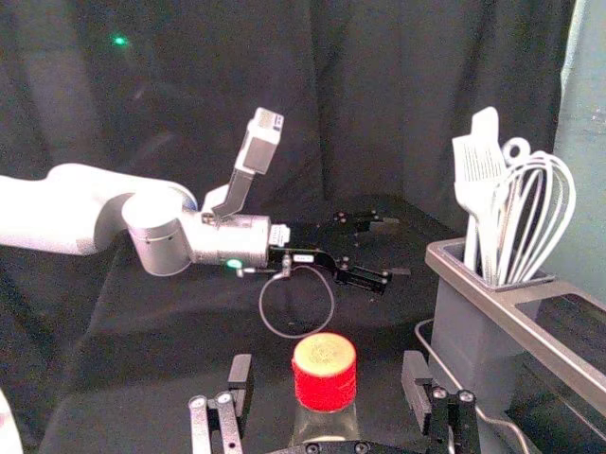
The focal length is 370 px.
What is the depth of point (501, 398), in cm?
27.8
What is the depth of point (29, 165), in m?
0.723
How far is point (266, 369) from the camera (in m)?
0.390
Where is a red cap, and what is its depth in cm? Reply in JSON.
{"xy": [325, 374], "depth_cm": 16.0}
